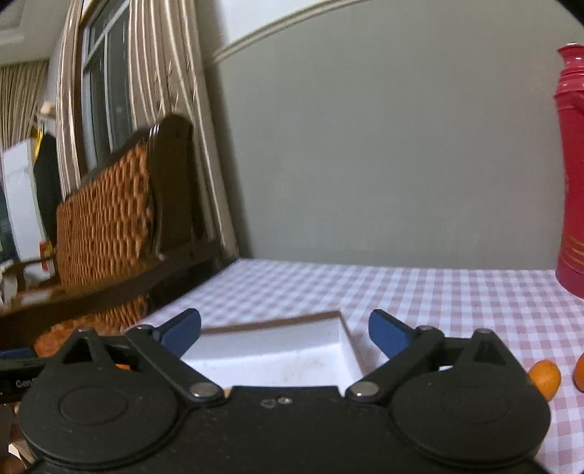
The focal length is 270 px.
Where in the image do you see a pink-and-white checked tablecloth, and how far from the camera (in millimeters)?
(419, 291), 371 millimeters

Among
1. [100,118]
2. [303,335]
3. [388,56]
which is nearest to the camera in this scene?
[303,335]

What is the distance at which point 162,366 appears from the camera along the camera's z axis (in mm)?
64

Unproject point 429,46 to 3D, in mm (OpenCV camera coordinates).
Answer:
(255, -357, 331)

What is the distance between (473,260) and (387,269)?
16.8cm

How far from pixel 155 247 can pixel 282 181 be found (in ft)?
1.073

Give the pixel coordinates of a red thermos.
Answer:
(572, 175)

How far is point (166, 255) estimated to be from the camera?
21.85 inches

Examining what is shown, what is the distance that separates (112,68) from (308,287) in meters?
1.654

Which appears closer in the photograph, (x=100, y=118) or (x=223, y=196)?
(x=223, y=196)

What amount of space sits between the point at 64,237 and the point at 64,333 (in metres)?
0.889

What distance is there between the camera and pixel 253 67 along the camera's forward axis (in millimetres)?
538

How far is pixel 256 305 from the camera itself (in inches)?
16.89

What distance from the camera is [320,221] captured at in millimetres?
571

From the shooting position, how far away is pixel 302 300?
1.384 feet

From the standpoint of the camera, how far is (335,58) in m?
0.435

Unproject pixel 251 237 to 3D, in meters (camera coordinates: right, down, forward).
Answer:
(-0.087, -0.025, 0.697)

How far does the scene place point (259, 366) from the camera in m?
0.276

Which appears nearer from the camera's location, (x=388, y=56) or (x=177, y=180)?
(x=388, y=56)
